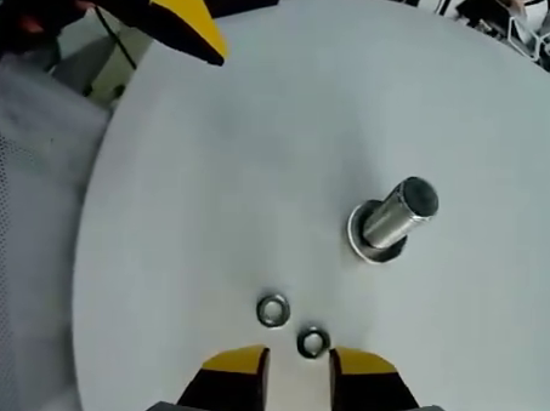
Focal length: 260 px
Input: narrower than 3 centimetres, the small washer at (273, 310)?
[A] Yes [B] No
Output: A
